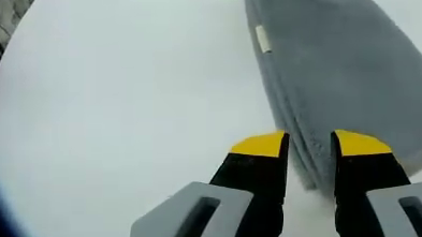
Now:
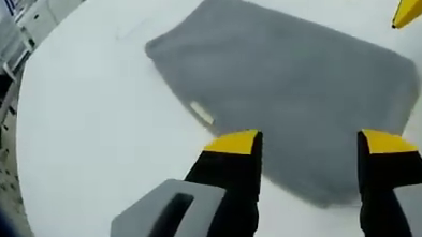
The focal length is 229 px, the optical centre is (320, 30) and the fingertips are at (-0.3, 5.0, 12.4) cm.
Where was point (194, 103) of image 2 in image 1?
[260, 27]
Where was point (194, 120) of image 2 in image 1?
[251, 43]
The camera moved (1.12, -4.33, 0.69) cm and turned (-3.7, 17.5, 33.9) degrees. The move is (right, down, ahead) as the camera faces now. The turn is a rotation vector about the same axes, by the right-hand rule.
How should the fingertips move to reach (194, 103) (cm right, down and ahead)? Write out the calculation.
In image 1: (260, 27)
Lens distortion: too large to triangulate
Depth by eye: about 23.8 cm
Right of the camera: about -15.3 cm
Down from the camera: about 8.9 cm
From the fingertips = (right, down, depth) - fingertips = (-15.3, 8.9, 23.8) - (-0.3, 5.0, 12.4) = (-15.0, 3.9, 11.4) cm
Between the fingers? no
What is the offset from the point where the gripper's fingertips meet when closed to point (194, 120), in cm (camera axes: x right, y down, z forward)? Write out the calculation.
In image 1: (251, 43)
Lens distortion: too large to triangulate
Depth by eye: about 22.0 cm
Right of the camera: about -14.5 cm
Down from the camera: about 10.4 cm
From the fingertips = (right, down, depth) - fingertips = (-14.5, 10.4, 22.0) - (-0.3, 5.0, 12.4) = (-14.2, 5.4, 9.6) cm
Between the fingers? no
